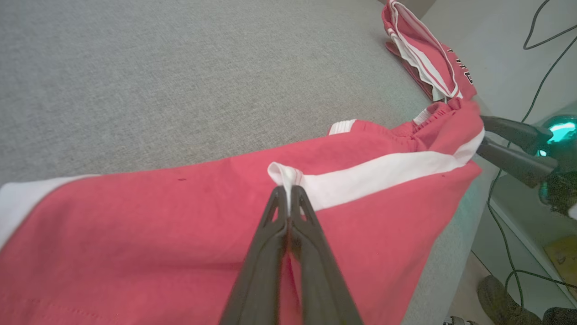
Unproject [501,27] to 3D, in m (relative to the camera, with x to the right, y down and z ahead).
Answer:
(0.658, -0.418, 0.665)

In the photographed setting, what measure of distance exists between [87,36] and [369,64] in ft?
0.976

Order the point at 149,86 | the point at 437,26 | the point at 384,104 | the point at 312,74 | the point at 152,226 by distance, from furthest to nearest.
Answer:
the point at 437,26 → the point at 384,104 → the point at 312,74 → the point at 149,86 → the point at 152,226

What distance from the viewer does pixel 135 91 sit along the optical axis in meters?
0.154

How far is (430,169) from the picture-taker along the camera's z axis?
0.445 ft

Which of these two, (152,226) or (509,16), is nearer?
(152,226)

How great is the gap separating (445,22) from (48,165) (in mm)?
1047

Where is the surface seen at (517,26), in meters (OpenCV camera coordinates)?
(0.688, -0.410, 0.638)

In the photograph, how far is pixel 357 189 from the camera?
116 mm

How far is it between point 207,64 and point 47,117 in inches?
4.47

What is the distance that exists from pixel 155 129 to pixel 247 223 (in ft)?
0.306

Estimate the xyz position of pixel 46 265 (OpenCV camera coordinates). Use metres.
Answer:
(-0.096, 0.041, 0.080)

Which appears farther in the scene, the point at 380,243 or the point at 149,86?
the point at 149,86

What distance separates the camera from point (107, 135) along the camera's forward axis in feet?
0.434

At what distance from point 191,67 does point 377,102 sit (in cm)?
20.1

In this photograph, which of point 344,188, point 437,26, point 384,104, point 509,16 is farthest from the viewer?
point 437,26

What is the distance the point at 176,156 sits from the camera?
0.141 metres

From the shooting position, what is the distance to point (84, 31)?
0.166m

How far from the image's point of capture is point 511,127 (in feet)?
0.744

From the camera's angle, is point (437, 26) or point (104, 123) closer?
point (104, 123)

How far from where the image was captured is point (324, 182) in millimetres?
114

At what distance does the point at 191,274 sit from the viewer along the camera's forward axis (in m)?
0.099
